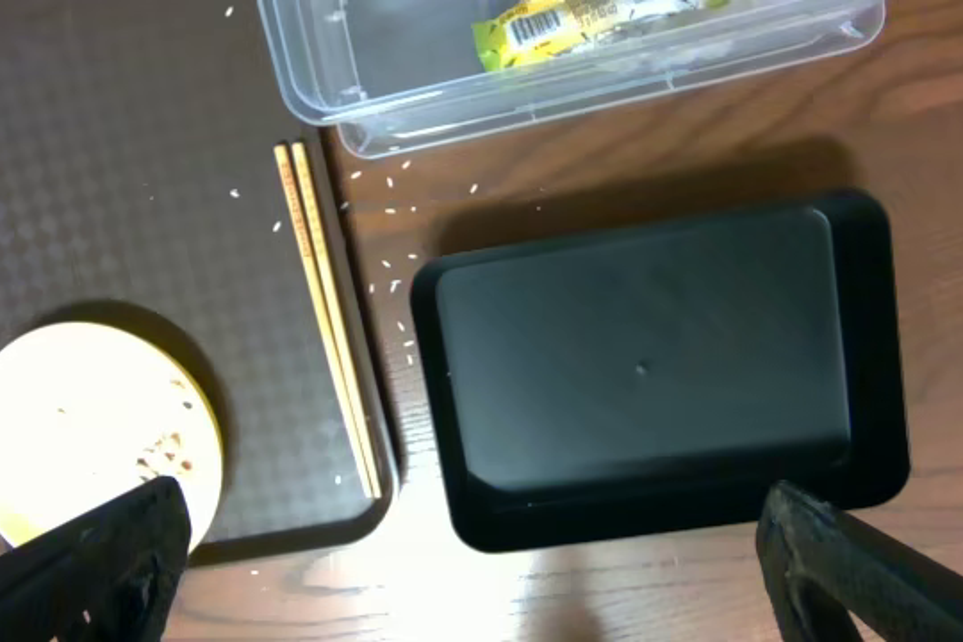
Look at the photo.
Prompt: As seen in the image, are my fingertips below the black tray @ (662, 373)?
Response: yes

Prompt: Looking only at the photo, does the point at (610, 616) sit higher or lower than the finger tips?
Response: lower

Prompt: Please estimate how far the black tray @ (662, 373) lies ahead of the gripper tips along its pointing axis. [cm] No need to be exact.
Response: 25 cm

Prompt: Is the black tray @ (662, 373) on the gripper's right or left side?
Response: right

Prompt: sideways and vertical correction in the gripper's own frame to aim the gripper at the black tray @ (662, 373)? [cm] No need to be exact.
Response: right: 12 cm / down: 11 cm

